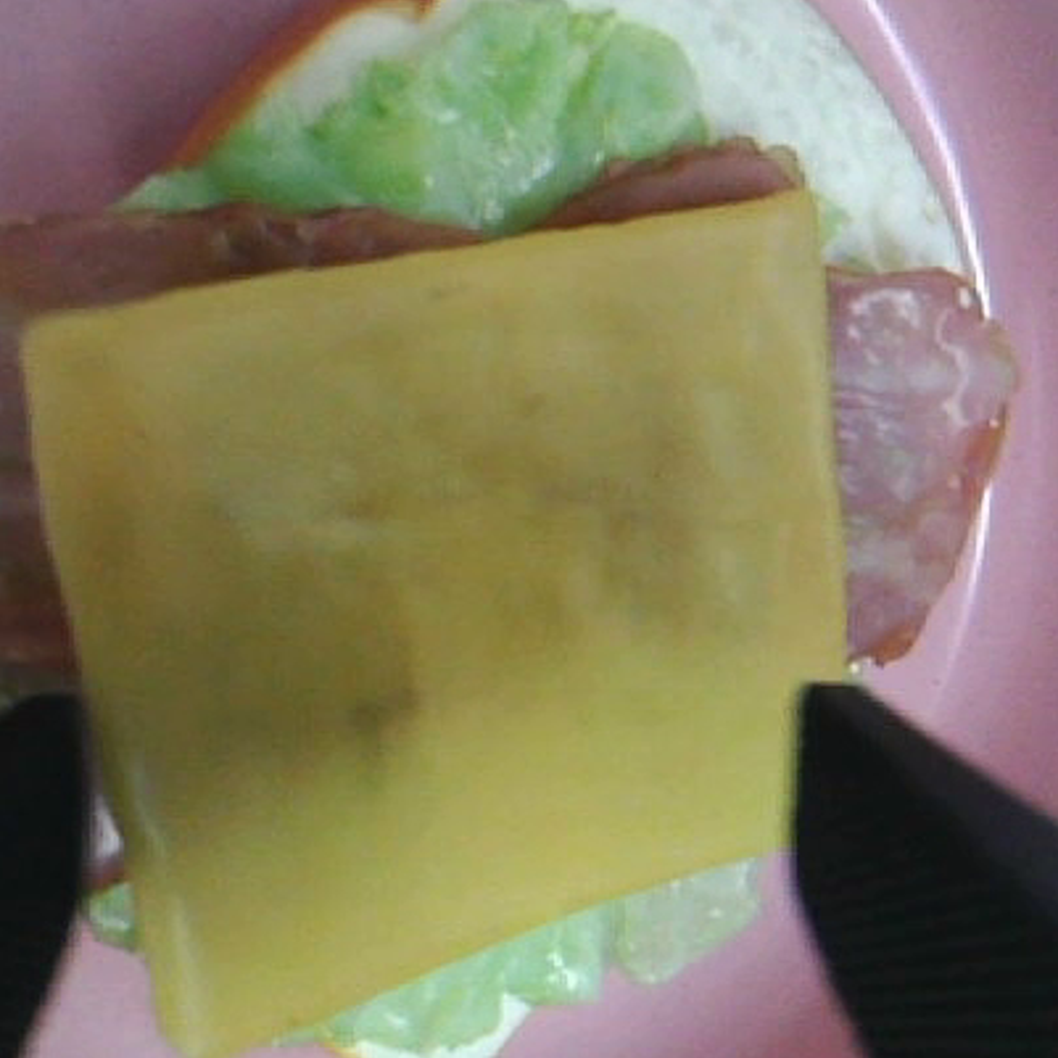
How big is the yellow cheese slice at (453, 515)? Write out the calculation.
Real span: about 7.3 cm
Edges: (411, 258), (523, 937)
Span in pixels = sqrt((523 - 411)^2 + (937 - 258)^2) = 688 px
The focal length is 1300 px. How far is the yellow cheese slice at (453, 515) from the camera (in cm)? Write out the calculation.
Distance = focal length * real span / span in pixels = 1300 * 7.3 / 688 = 13.8 cm
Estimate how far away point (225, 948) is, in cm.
12.5
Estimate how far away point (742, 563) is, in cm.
14.1
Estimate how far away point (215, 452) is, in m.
0.117
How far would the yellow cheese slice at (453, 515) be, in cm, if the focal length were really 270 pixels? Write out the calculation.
Distance = focal length * real span / span in pixels = 270 * 7.3 / 688 = 2.9 cm
